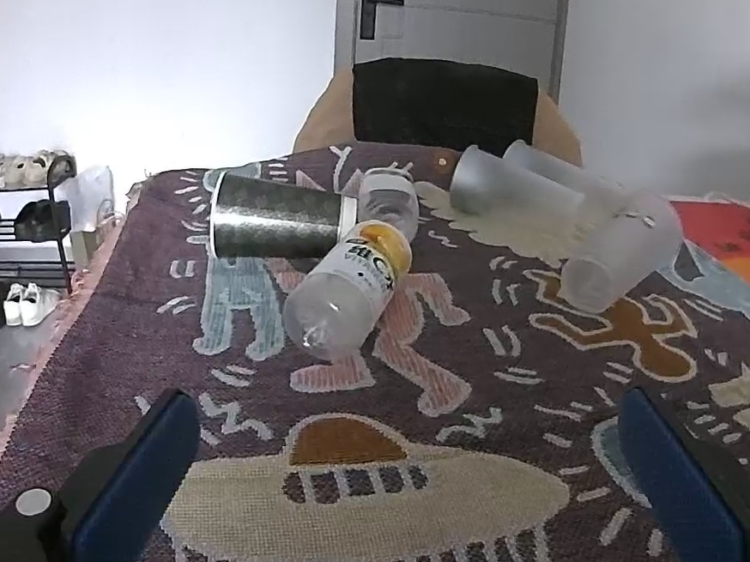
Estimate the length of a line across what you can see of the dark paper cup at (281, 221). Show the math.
Real size ~ 6.8 cm
Edge pixels: (275, 256), (288, 185)
Size in the image = sqrt((288 - 275)**2 + (256 - 185)**2) = 72 px
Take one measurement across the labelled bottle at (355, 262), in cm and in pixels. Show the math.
Real size ~ 5.5 cm
Edge pixels: (333, 249), (395, 287)
Size in the image = sqrt((395 - 333)**2 + (287 - 249)**2) = 73 px
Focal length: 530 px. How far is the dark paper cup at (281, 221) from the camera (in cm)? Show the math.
Depth = focal length * real size / size in the image = 530 * 6.8 / 72 = 50.1 cm
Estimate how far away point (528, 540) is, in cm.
23.8
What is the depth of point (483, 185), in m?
0.623
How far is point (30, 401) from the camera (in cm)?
26.4
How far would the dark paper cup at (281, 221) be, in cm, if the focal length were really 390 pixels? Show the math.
Depth = focal length * real size / size in the image = 390 * 6.8 / 72 = 36.8 cm
